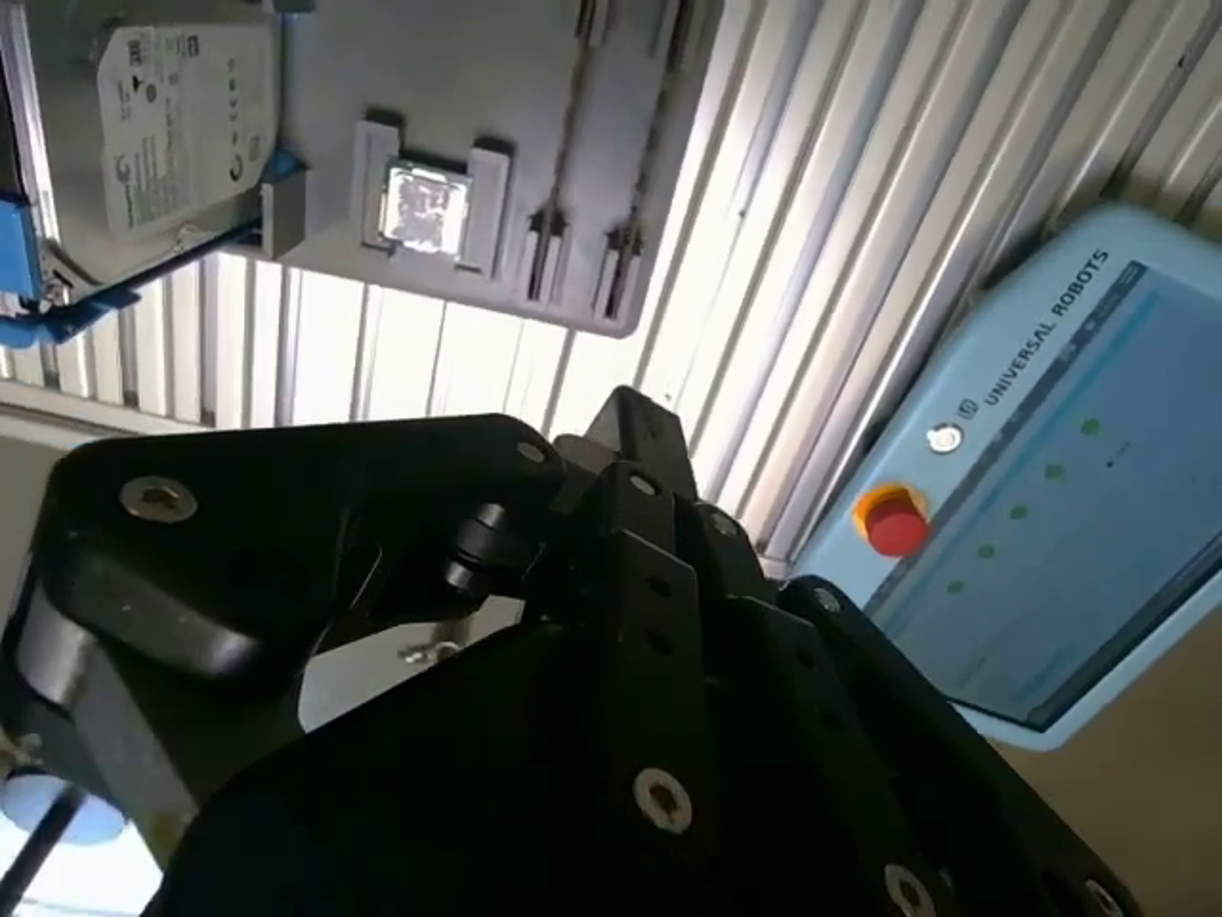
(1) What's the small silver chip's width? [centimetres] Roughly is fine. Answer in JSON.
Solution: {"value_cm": 4}
